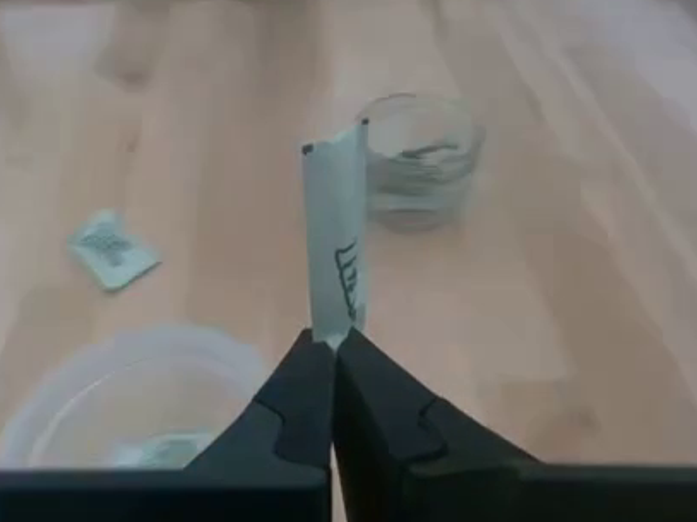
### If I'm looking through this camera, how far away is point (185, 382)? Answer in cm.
About 23.4 centimetres

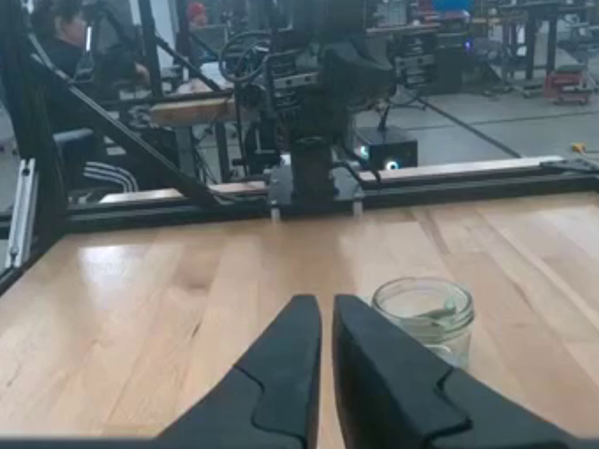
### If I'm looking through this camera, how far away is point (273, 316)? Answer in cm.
About 51.0 centimetres

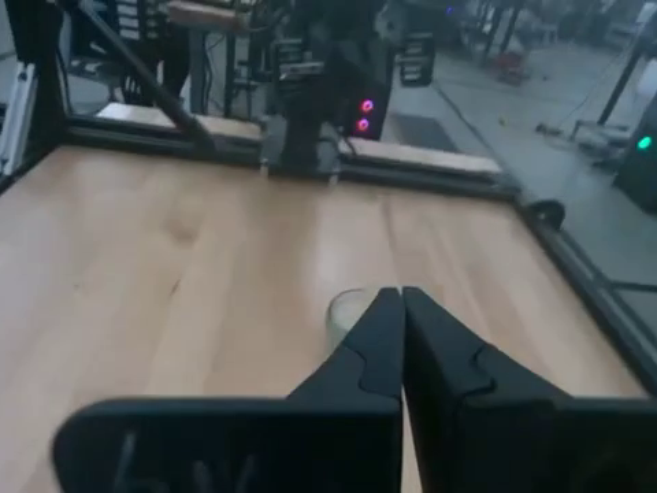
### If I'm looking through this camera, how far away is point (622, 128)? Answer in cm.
About 385.6 centimetres

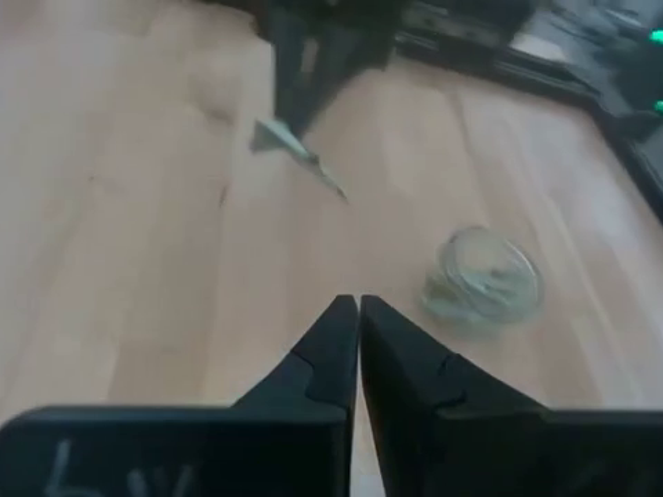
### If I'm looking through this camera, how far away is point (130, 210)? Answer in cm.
About 29.4 centimetres

